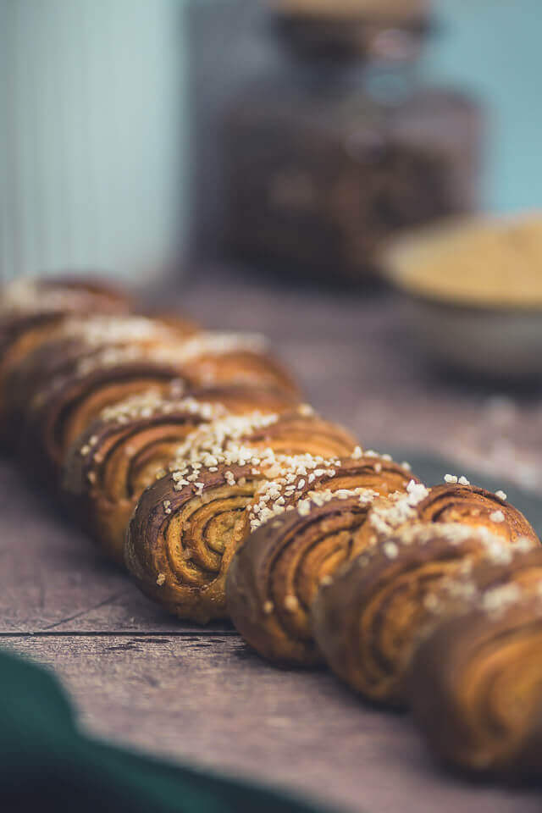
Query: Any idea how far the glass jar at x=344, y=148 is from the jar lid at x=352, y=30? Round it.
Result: 6 cm
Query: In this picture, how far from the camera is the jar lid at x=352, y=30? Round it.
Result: 83 cm
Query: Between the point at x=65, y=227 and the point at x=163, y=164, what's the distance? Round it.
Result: 13 cm
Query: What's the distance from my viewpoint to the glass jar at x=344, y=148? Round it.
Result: 84 cm
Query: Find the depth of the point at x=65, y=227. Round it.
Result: 82 cm
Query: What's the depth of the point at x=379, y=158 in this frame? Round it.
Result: 84 cm
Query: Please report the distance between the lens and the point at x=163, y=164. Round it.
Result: 93 cm
